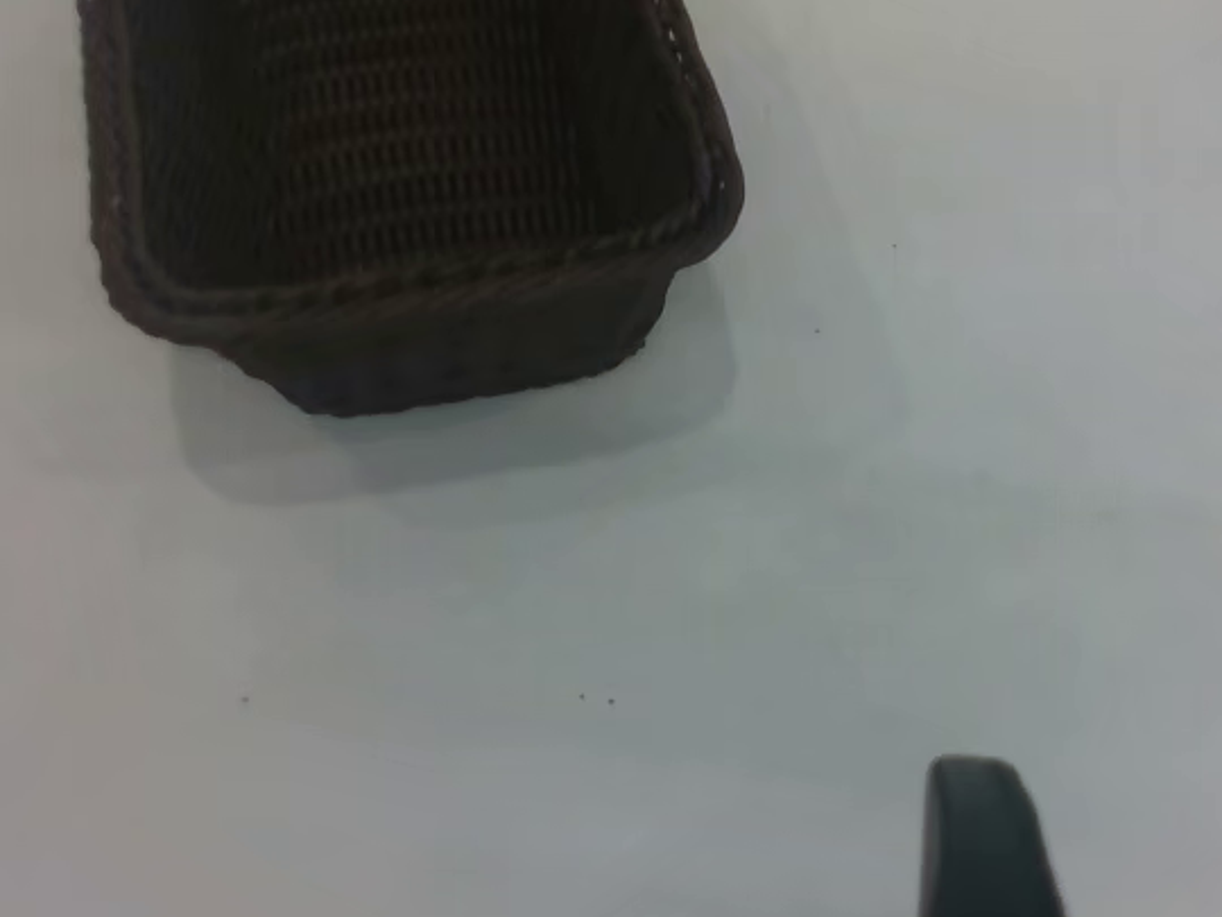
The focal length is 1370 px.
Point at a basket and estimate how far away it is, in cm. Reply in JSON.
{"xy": [399, 184], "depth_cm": 55.5}
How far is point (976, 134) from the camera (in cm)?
61.4
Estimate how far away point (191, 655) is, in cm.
45.7
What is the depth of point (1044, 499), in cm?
51.8
